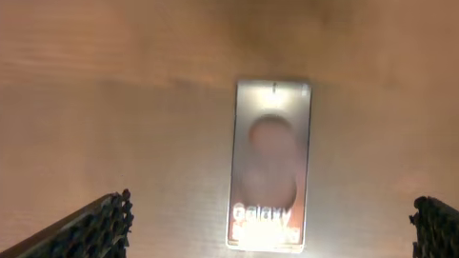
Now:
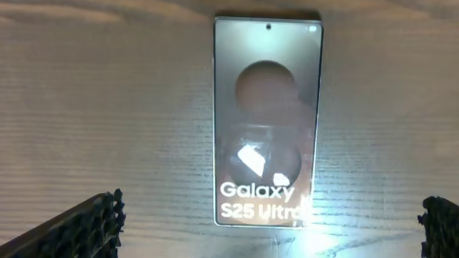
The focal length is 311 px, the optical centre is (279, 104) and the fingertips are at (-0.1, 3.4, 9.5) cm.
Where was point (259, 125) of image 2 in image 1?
[265, 161]
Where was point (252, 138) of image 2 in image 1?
[260, 170]
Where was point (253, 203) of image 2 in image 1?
[258, 225]
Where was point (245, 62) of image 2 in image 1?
[256, 114]
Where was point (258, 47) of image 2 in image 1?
[266, 102]
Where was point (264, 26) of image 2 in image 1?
[271, 86]
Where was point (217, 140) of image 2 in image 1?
[233, 172]
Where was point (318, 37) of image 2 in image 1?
[308, 96]
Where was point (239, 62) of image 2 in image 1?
[252, 114]
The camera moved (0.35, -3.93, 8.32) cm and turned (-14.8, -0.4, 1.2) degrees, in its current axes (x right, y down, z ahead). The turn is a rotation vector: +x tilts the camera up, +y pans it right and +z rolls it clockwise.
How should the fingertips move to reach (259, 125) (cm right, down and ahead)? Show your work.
In image 1: (265, 161)
Lens distortion: small
Without the rotation = (265, 161) rotated by (14.8, 0.4, -1.2) degrees = (268, 80)
Shift in y = 80 - 125 = -45 px
Pixels from centre = 80 - 104 = -24 px
Depth = (focal length · move down - pixels from centre · move ahead) / shift = (311 · (-3.93) - (-24) · 8.32) / (-45) = (-1222.23 - (-199.68)) / (-45) = -1022.55 / (-45) = 22.7 cm
Right of the camera = (x - centre x) · depth / focal length = (259 - 279) · 22.7 / 311 = -1.5 cm
Down from the camera = (y - centre y) · depth / focal length = (125 - 104) · 22.7 / 311 = 1.5 cm
Offset = (right, down, depth) - fingertips = (-1.5, 1.5, 22.7) - (-0.1, 3.4, 9.5) = (-1.4, -1.9, 13.2) cm
If I closed now, would that point be between the fingertips? no
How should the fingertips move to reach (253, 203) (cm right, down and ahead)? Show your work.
In image 1: (258, 225)
Lens distortion: small
Without the rotation = (258, 225) rotated by (14.8, 0.4, -1.2) degrees = (263, 140)
Shift in y = 140 - 203 = -63 px
Pixels from centre = 140 - 104 = 36 px
Depth = (focal length · move down - pixels from centre · move ahead) / shift = (311 · (-3.93) - 36 · 8.32) / (-63) = (-1222.23 - 299.52) / (-63) = -1521.75 / (-63) = 24.2 cm
Right of the camera = (x - centre x) · depth / focal length = (253 - 279) · 24.2 / 311 = -2.0 cm
Down from the camera = (y - centre y) · depth / focal length = (203 - 104) · 24.2 / 311 = 7.7 cm
Offset = (right, down, depth) - fingertips = (-2.0, 7.7, 24.2) - (-0.1, 3.4, 9.5) = (-1.9, 4.3, 14.7) cm
If I closed now, would that point be between the fingertips? no
